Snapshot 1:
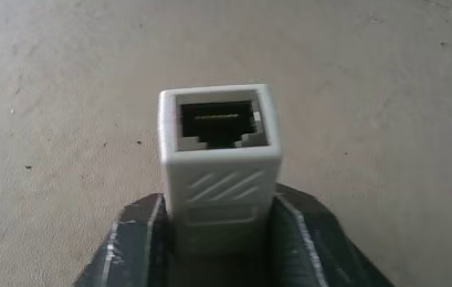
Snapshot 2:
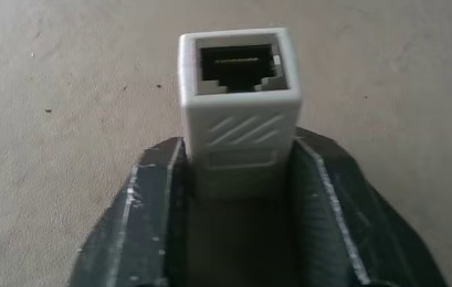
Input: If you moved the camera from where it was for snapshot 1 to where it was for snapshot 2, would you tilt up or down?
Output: down
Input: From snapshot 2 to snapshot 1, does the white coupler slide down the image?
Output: yes
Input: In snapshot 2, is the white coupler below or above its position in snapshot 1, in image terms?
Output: above
